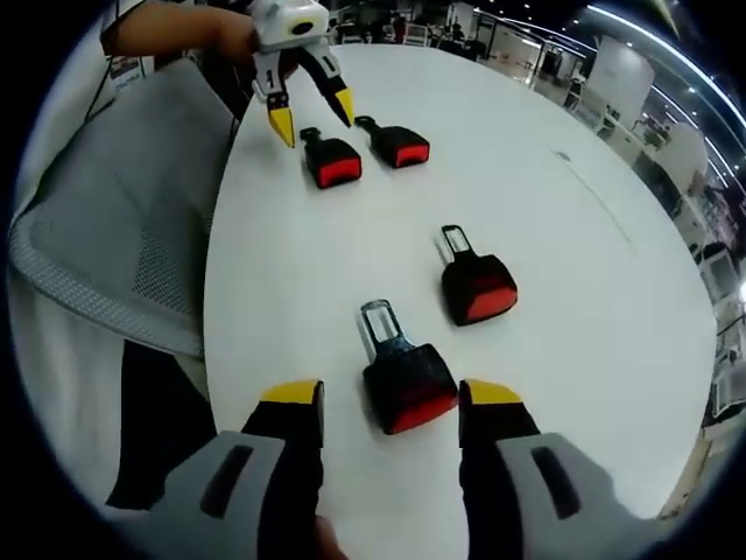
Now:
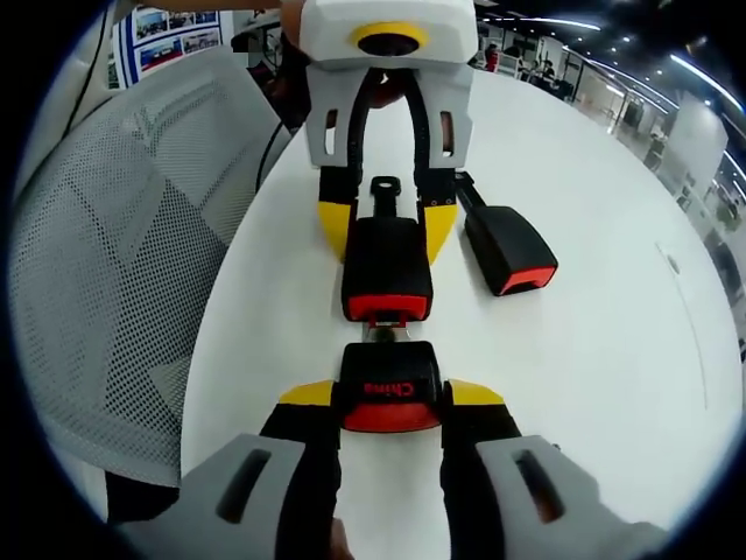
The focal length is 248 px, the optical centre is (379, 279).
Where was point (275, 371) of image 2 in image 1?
[271, 225]
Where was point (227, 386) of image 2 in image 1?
[239, 245]
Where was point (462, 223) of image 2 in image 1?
[368, 140]
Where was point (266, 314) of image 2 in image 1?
[258, 204]
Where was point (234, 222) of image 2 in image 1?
[216, 176]
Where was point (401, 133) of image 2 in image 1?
[323, 103]
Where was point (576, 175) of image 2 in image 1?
[467, 109]
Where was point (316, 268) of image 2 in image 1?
[284, 177]
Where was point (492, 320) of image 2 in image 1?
[395, 180]
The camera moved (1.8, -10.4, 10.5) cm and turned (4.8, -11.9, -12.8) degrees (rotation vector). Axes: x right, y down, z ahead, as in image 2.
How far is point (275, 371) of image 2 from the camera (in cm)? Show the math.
In image 1: (271, 225)
Lens distortion: too large to triangulate
Depth by eye ≈ 13.3 cm
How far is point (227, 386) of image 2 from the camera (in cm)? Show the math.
In image 1: (239, 245)
Lens distortion: too large to triangulate
Depth by eye ≈ 12.4 cm
